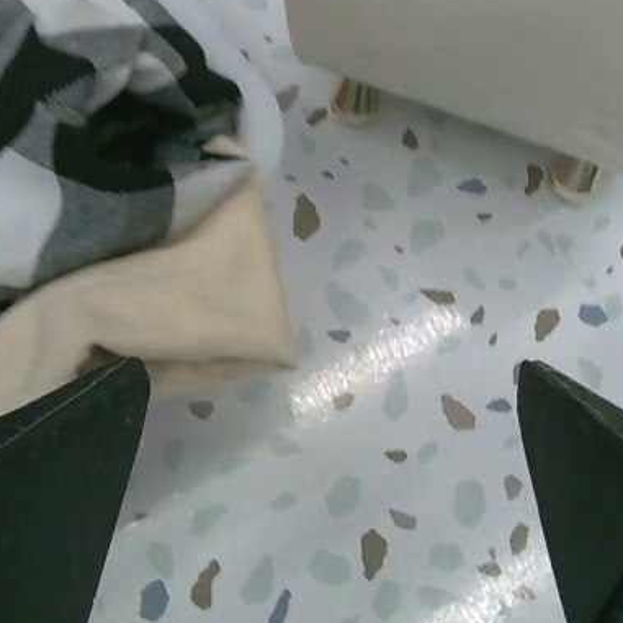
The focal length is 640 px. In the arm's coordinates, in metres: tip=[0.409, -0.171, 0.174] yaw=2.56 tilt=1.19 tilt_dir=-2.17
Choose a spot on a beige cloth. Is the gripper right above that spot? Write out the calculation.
Beige cloth: at (193, 306)
Going straight down, the gripper lands at: (320, 437)
Error right in the picture ≈ -0.036 m
Error up in the picture ≈ 0.022 m
Picture right, in the arm's axes = (cos(yaw), sin(yaw)) = (cos(2.56), sin(2.56)) = (-0.836, 0.549)
Picture up, in the arm's axes = (-sin(yaw), cos(yaw)) = (-0.549, -0.836)
Move = error right × picture right + error up × picture up = -0.036 × (-0.836, 0.549) + 0.022 × (-0.549, -0.836) = (0.018, -0.038) m
Target = tip + move = (0.409, -0.171) + (0.018, -0.038) = (0.427, -0.209) m
Length of the move = √(0.018² + (-0.038)²) = 0.042 m
Lined up (within 0.02 m)? 0.042 ≥ 0.02, so no
